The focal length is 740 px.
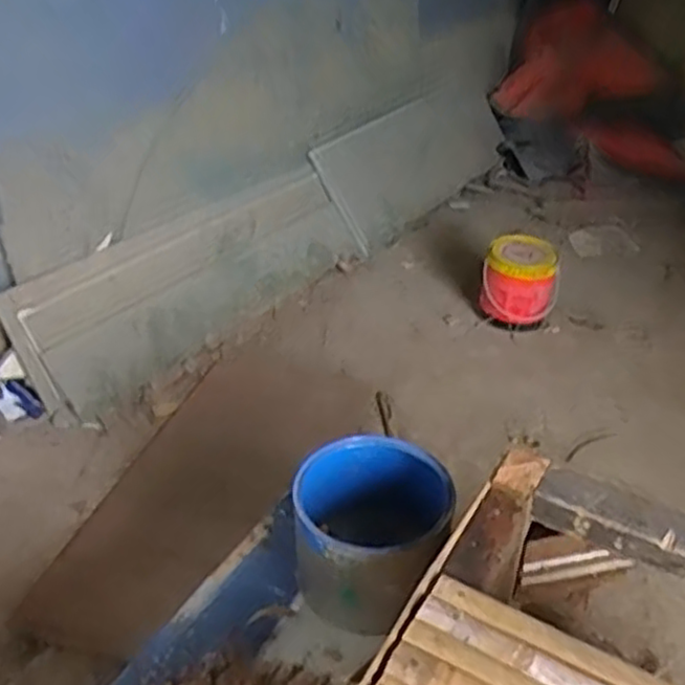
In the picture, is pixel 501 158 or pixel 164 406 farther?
pixel 501 158

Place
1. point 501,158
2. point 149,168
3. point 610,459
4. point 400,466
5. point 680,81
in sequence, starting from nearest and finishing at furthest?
point 400,466 → point 610,459 → point 149,168 → point 501,158 → point 680,81

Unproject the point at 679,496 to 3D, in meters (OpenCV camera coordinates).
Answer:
(0.542, 0.249, 1.201)

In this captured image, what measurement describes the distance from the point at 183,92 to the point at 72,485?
818 millimetres

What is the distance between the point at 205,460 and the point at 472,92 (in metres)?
1.522

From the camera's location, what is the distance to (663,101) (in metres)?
2.480

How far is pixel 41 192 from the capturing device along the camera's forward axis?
1.283m

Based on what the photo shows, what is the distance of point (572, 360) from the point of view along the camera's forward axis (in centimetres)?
149.8

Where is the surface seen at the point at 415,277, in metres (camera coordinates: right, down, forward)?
(0.172, -0.155, 1.761)

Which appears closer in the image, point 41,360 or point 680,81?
point 41,360

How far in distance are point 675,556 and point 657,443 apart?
742 mm

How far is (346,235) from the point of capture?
1.794 metres

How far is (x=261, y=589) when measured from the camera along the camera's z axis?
2.444ft

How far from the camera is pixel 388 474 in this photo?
762 millimetres

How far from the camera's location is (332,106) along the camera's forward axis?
71.88 inches

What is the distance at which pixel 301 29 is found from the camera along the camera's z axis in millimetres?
1732

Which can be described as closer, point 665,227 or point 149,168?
point 149,168

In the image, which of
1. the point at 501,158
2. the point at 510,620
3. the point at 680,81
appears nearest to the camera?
the point at 510,620

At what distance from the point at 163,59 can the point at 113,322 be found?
539mm

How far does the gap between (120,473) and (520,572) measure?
73.1cm

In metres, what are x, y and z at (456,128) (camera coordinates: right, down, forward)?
(0.332, -0.625, 2.168)

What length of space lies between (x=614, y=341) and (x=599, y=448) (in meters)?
0.349

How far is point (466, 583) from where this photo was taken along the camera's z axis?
57.9 cm
